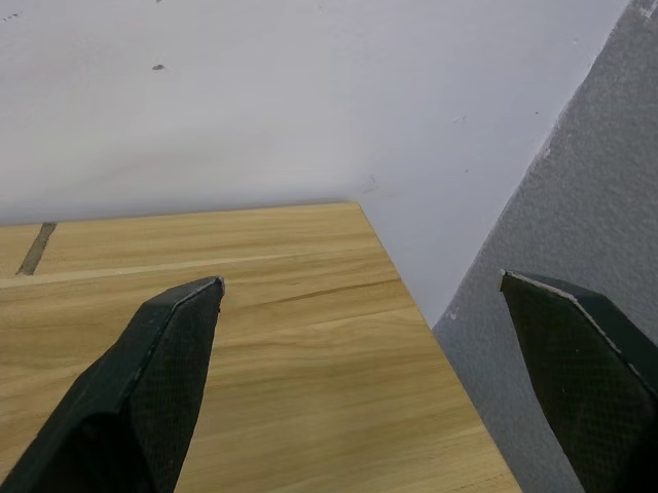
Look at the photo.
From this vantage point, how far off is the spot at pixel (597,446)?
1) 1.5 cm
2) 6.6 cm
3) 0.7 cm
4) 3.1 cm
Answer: 2
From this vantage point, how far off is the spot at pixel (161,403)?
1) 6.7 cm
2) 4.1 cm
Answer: 1
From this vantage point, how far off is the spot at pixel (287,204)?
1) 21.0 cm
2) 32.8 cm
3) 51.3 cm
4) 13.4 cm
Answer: 2
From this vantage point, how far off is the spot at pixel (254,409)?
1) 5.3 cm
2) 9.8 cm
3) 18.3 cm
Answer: 3
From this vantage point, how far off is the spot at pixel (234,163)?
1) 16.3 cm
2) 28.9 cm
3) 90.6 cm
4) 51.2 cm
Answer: 2
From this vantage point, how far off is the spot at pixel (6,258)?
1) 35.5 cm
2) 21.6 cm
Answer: 2
